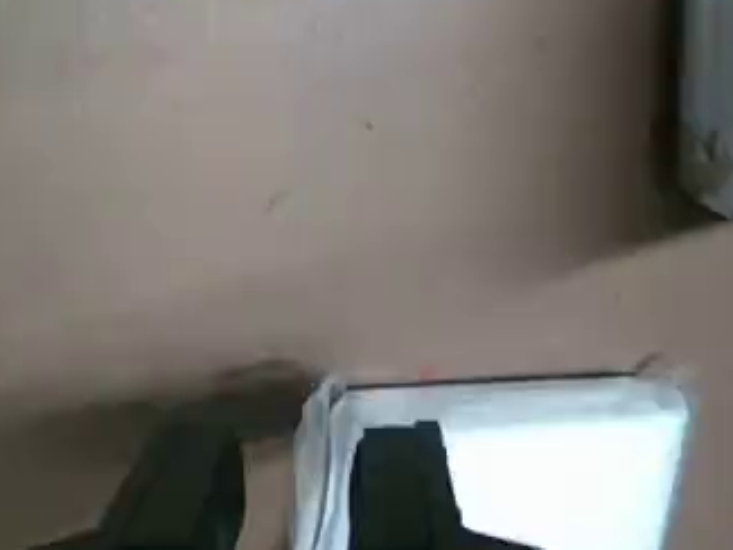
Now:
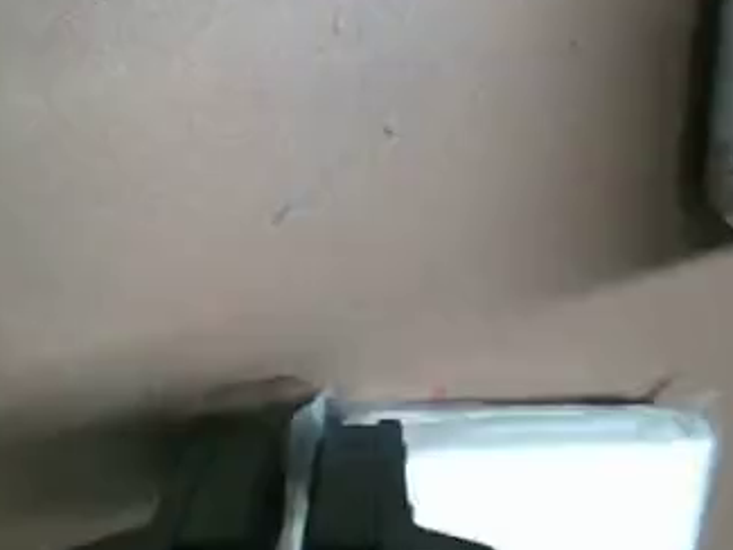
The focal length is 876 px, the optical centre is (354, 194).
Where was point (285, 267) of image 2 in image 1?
[278, 255]
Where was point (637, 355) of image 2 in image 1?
[620, 330]
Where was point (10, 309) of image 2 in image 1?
[28, 299]
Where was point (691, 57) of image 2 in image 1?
[657, 47]
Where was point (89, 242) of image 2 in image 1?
[97, 236]
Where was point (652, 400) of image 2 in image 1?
[637, 373]
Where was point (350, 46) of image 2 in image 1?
[330, 50]
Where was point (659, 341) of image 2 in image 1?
[641, 317]
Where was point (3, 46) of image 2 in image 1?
[14, 62]
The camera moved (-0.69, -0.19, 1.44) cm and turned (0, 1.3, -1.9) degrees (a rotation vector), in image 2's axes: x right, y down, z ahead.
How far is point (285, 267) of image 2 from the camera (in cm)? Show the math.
In image 1: (278, 255)
Lens distortion: small
Without the rotation = (278, 255) rotated by (0, -1.3, 1.9) degrees = (256, 252)
Shift in x = 256 - 285 = -29 px
Pixels from centre = 256 - 354 = -98 px
Depth = (focal length · move right - pixels from centre · move ahead) / shift = (876 · (-0.69) - (-98) · 1.44) / (-29) = (-604.44 - (-141.12)) / (-29) = -463.32 / (-29) = 16.0 cm
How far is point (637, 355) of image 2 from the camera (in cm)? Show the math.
In image 1: (620, 330)
Lens distortion: small
Without the rotation = (620, 330) rotated by (0, -1.3, 1.9) degrees = (594, 337)
Shift in x = 594 - 637 = -43 px
Pixels from centre = 594 - 354 = 240 px
Depth = (focal length · move right - pixels from centre · move ahead) / shift = (876 · (-0.69) - 240 · 1.44) / (-43) = (-604.44 - 345.6) / (-43) = -950.04 / (-43) = 22.1 cm
